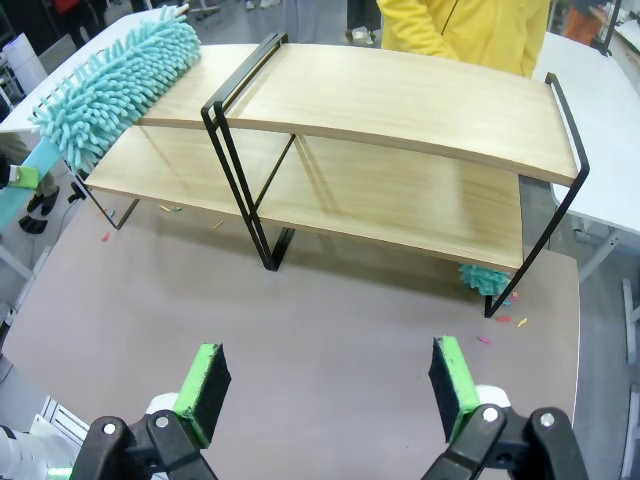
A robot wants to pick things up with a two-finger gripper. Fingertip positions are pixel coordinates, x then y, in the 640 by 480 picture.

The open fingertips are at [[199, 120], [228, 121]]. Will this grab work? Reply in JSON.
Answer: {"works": false, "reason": "slips"}

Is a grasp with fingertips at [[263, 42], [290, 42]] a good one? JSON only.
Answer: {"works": false, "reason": "off_balance"}

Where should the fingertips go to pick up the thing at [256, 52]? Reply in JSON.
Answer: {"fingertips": [[224, 76], [268, 79]]}

